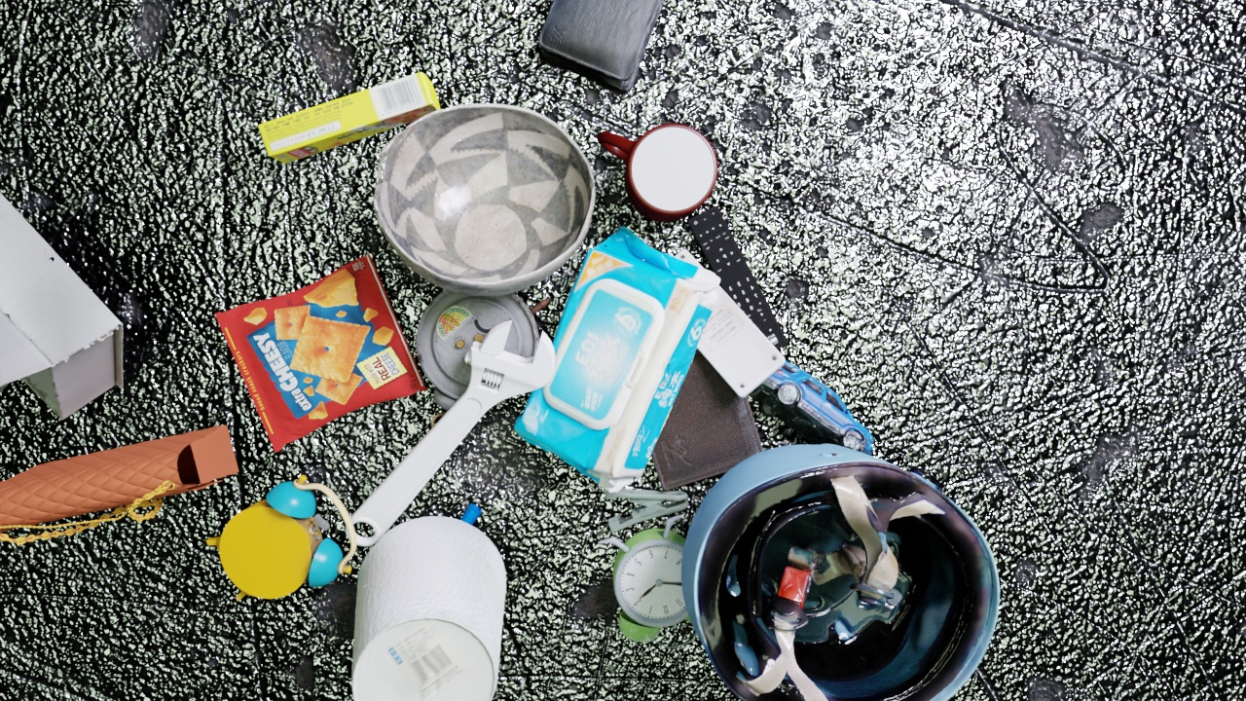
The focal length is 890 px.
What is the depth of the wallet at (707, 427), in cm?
79.9
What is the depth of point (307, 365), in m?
0.76
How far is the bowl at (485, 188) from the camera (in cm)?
74.7
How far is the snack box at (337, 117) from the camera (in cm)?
76.6
